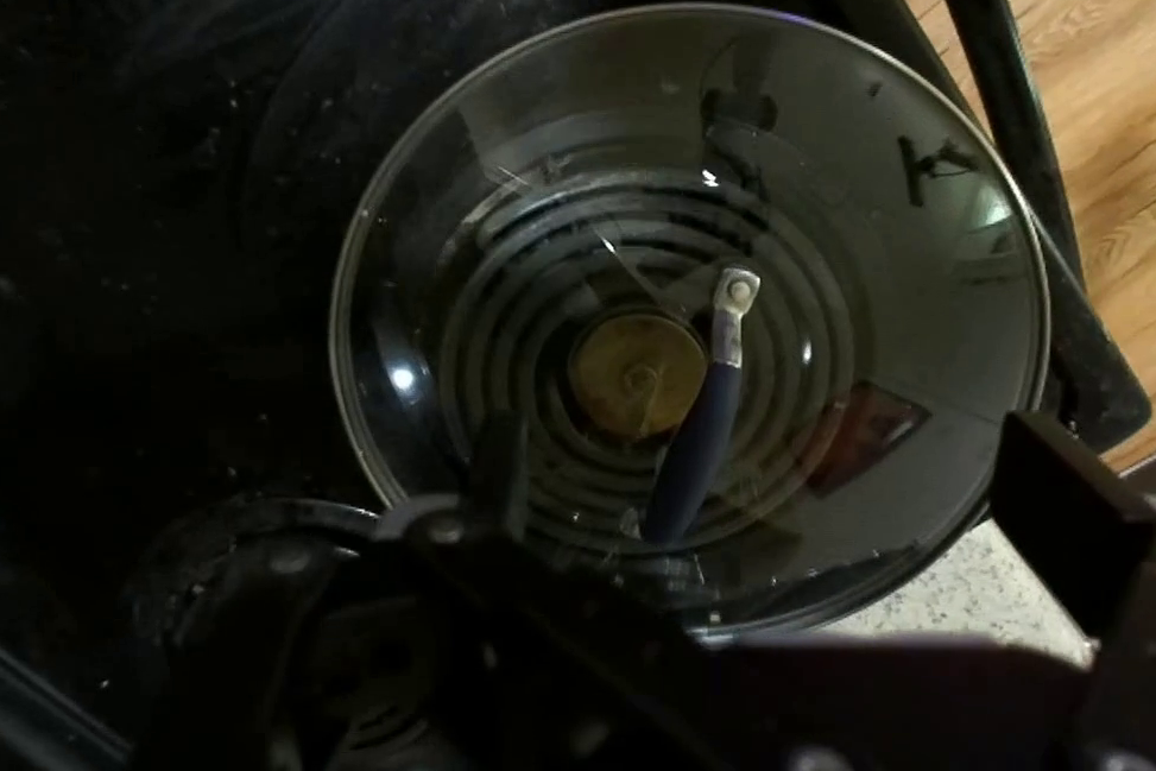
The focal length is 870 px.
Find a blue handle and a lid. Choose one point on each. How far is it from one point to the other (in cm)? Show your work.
Blue handle: at (694, 455), depth ~ 30.4 cm
Lid: at (688, 315), depth ~ 37.9 cm
Difference across the image ~ 5.2 cm
Depth difference = 37.9 - 30.4 = 7.5 cm
Distance = sqrt(difference across the image**2 + depth difference**2) = sqrt(5.2**2 + 7.5**2) = 9.1 cm
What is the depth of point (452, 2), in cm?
33.7
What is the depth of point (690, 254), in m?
0.37
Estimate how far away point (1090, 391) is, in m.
0.39
